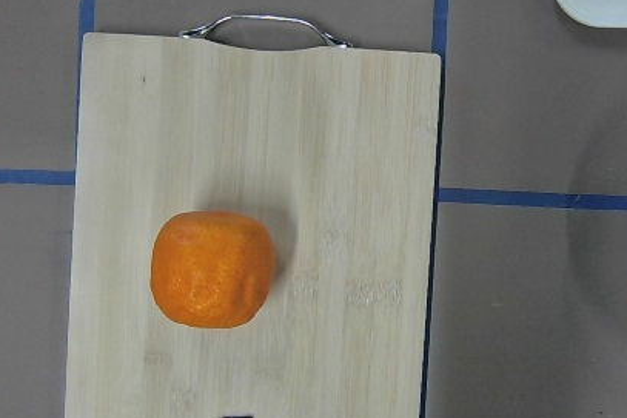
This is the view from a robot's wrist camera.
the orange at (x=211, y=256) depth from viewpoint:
41.9 centimetres
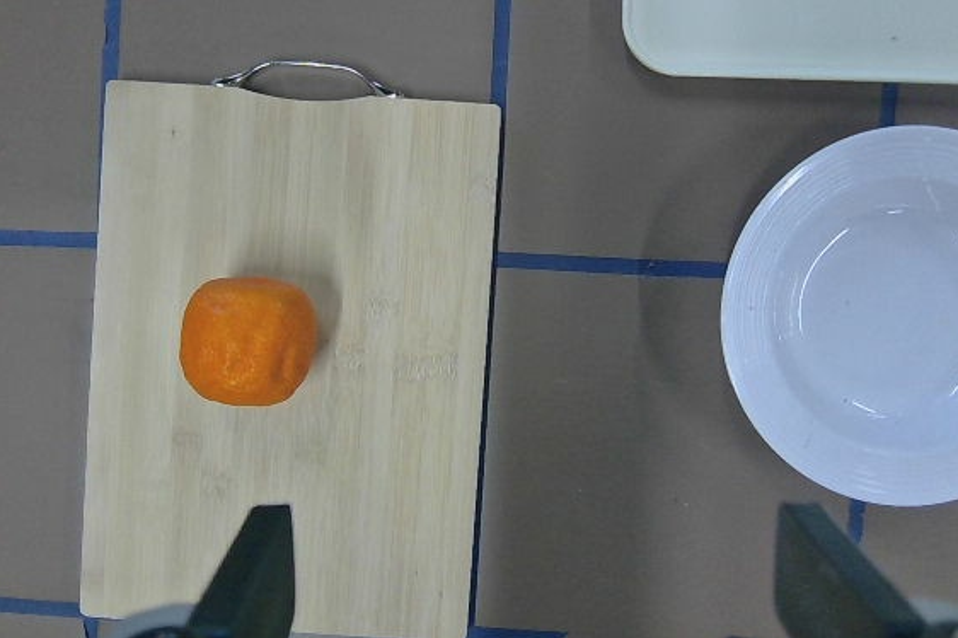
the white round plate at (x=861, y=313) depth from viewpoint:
48.6 centimetres
